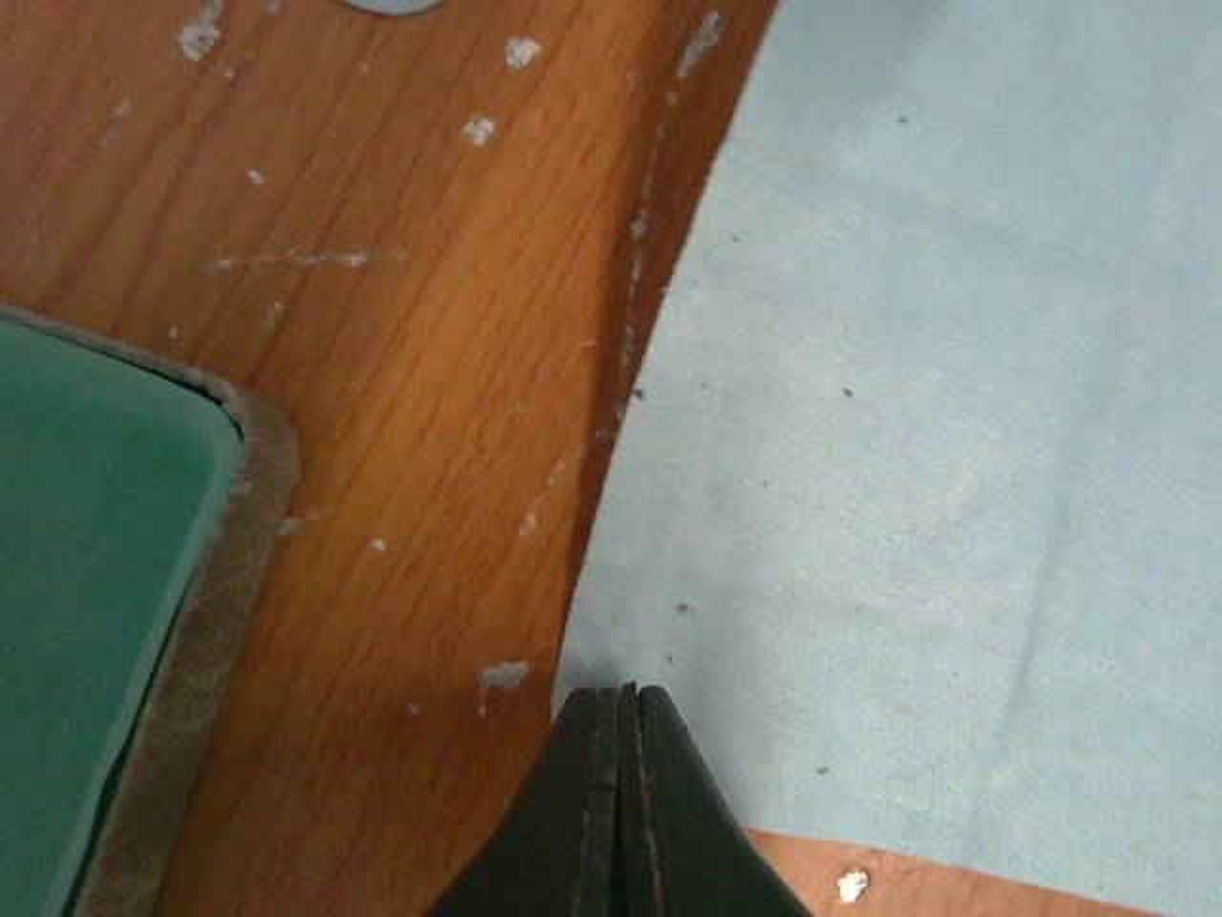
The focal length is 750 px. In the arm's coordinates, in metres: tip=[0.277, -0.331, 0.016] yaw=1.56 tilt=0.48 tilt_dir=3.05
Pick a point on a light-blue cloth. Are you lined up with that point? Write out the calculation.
Light-blue cloth: pixel (905, 549)
Going straight down, the gripper lands at: (613, 720)
Error right in the image ≈ 0.040 m
Error up in the image ≈ 0.023 m
Image right, in the arm's axes = (cos(yaw), sin(yaw)) = (cos(1.56), sin(1.56)) = (0.011, 1.000)
Image up, in the arm's axes = (-sin(yaw), cos(yaw)) = (-1.000, 0.011)
Move = error right * image right + error up * image up = 0.040 * (0.011, 1.000) + 0.023 * (-1.000, 0.011) = (-0.023, 0.040) m
New position = tip + move = (0.277, -0.331) + (-0.023, 0.040) = (0.254, -0.291) m
Distance to move = sqrt((-0.023)^2 + 0.040^2) = 0.046 m
Lined up (within 0.02 m)? 0.046 >= 0.02, so no
